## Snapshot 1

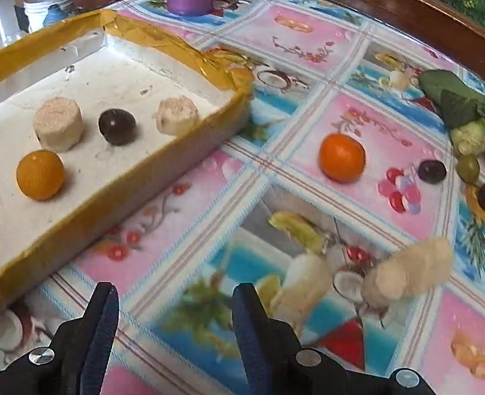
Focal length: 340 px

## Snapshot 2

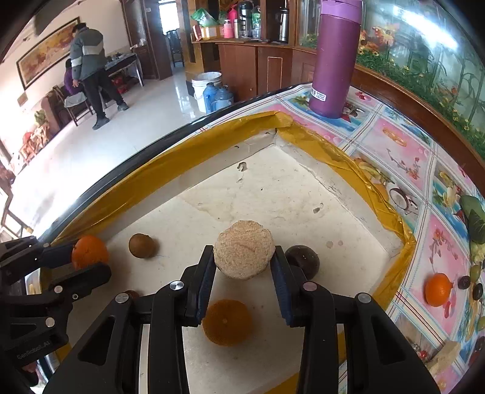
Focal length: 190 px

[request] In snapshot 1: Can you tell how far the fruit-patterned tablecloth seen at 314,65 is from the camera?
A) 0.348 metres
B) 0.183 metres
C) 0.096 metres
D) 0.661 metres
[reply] A
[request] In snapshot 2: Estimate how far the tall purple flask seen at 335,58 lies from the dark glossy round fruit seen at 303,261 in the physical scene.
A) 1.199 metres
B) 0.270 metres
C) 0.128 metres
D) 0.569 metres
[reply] B
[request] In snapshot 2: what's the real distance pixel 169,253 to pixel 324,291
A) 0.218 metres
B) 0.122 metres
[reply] B
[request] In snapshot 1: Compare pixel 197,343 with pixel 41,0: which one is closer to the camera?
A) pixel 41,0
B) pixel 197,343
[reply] B
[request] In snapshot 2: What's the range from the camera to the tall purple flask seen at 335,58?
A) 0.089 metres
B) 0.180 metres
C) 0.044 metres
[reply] B
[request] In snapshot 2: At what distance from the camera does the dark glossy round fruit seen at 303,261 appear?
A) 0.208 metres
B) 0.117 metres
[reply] B
